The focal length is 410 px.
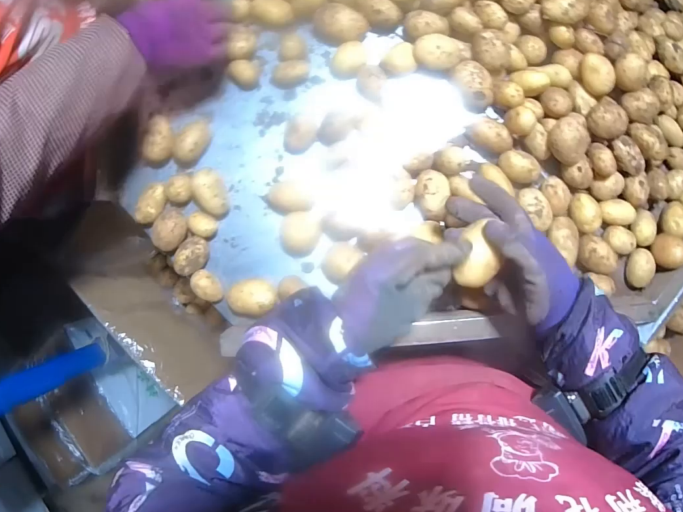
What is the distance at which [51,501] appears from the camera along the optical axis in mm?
894

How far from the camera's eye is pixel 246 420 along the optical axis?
282mm

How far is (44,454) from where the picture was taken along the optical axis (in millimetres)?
915

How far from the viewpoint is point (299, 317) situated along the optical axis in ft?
1.087

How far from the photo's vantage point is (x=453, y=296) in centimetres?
41.9

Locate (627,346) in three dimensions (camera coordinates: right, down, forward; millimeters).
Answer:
(243, 66, 272)

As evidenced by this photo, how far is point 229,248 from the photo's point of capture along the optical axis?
47.5cm

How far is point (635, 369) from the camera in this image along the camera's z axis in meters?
0.266

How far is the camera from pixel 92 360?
760 mm

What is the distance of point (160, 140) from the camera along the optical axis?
0.435 m

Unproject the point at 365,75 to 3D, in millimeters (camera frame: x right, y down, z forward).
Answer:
(30, -218, 450)
